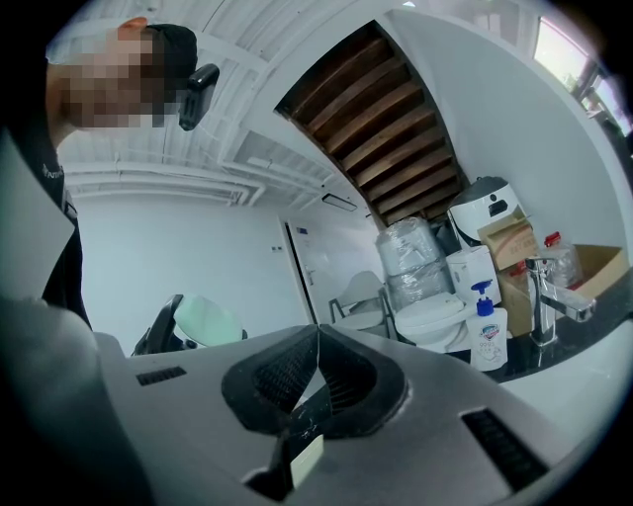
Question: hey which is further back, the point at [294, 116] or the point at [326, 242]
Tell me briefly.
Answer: The point at [326, 242], I'd say.

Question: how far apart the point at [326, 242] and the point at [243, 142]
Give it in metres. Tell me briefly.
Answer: roughly 2.27 metres

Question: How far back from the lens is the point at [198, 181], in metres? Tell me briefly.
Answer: 1.37 metres from the camera.

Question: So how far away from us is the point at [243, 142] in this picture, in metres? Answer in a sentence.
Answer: The point at [243, 142] sits about 1.46 metres away.

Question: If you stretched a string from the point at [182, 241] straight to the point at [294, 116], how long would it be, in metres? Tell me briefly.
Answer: Best guess: 1.82 metres.

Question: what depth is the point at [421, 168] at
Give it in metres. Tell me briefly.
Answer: About 1.42 metres.

